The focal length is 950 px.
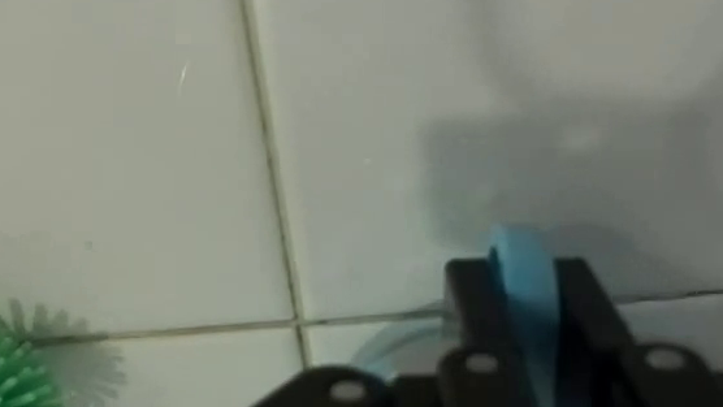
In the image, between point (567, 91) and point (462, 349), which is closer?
point (462, 349)

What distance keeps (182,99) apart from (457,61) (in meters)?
0.051

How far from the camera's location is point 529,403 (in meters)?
0.118

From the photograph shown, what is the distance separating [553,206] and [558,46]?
0.036m

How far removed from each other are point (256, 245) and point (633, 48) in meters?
0.083

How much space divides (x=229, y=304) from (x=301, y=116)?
5.1cm

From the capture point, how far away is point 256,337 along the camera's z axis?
21.3 centimetres

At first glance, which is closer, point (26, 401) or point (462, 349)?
point (462, 349)

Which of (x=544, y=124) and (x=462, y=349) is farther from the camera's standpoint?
(x=544, y=124)

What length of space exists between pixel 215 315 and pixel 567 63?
9.3 cm

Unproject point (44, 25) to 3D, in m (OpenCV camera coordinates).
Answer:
(-0.055, -0.031, 0.166)

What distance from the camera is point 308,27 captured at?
0.167 m

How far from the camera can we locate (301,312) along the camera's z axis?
209mm

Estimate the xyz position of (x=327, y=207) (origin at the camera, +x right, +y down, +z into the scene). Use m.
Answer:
(-0.007, 0.001, 0.191)

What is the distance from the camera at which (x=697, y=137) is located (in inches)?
7.20

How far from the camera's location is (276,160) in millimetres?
184

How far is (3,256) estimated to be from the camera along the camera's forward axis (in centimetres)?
19.8

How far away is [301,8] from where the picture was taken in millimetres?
165

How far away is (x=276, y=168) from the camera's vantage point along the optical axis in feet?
0.608

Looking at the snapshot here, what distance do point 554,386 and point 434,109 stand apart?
0.179ft

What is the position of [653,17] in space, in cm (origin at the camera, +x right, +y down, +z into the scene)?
(5.1, -3.2, 16.7)
